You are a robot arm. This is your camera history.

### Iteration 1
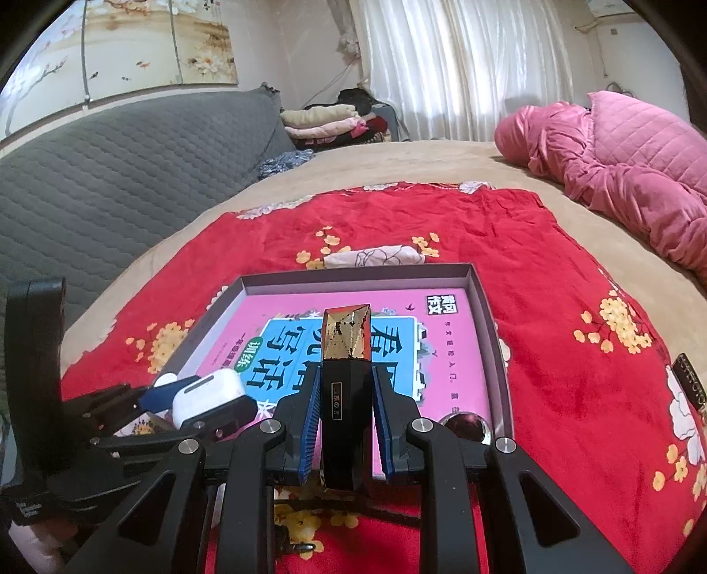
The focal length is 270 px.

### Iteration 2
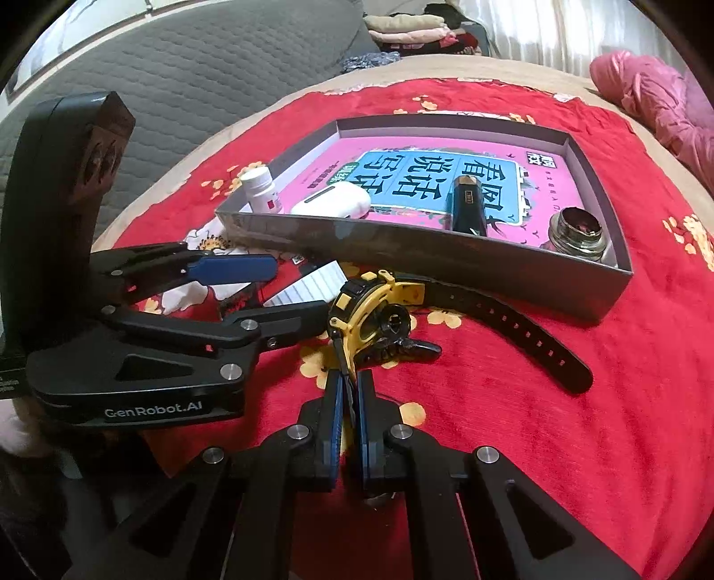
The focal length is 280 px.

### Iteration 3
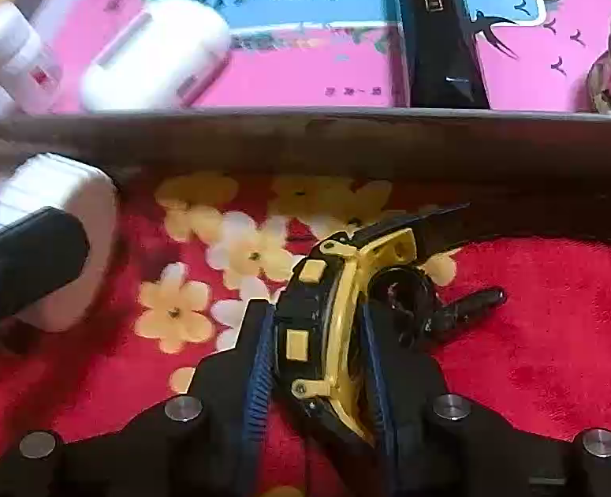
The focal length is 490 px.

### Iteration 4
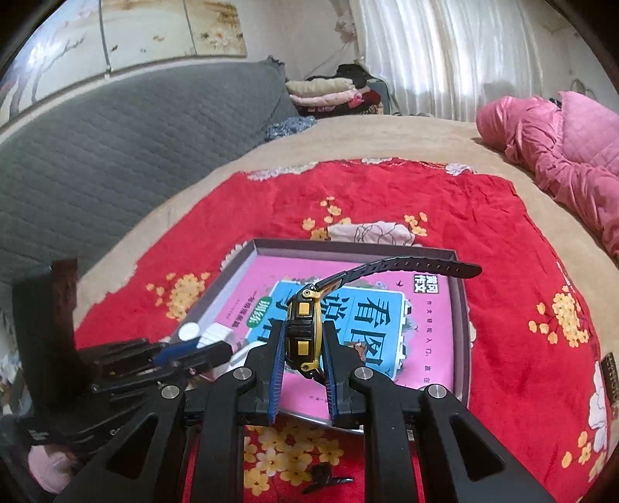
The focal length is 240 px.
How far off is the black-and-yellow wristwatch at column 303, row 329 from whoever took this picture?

That's 11.0 cm.

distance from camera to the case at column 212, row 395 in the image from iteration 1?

Estimated at 15.5 cm.

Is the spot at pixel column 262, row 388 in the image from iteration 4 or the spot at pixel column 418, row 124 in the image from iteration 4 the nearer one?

The spot at pixel column 262, row 388 in the image from iteration 4.

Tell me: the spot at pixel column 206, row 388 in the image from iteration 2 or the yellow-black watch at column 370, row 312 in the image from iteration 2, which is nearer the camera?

The spot at pixel column 206, row 388 in the image from iteration 2 is nearer.

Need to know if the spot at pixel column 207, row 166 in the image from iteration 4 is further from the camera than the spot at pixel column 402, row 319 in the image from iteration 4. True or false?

true

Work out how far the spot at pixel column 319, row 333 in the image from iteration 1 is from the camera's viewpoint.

The depth is 27.7 cm.

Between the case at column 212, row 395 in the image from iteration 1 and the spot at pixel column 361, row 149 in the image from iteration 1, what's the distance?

That's roughly 151.7 cm.

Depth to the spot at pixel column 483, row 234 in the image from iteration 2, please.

Roughly 13.3 cm.

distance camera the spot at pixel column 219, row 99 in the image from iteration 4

Looks like 92.3 cm.

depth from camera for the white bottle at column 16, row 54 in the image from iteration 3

It's roughly 15.7 cm from the lens.

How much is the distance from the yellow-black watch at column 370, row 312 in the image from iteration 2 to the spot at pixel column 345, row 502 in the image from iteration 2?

8.7 cm

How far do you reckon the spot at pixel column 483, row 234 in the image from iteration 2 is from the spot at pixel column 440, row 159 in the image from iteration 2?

Just about 14.6 cm.

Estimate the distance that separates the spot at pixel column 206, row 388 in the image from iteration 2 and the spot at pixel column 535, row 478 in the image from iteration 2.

About 13.0 cm, straight-line.

